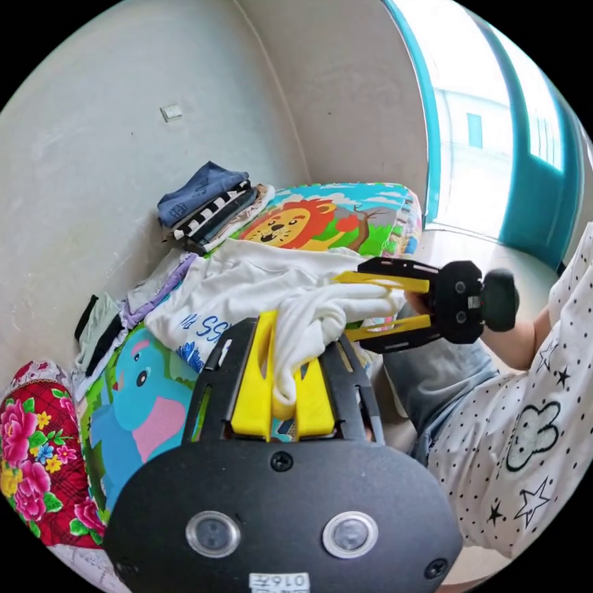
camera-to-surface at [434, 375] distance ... 0.45 m
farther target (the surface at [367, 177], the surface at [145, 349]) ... The surface at [367, 177]
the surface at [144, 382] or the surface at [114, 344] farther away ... The surface at [114, 344]
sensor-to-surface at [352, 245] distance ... 0.54 m
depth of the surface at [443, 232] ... 1.70 m
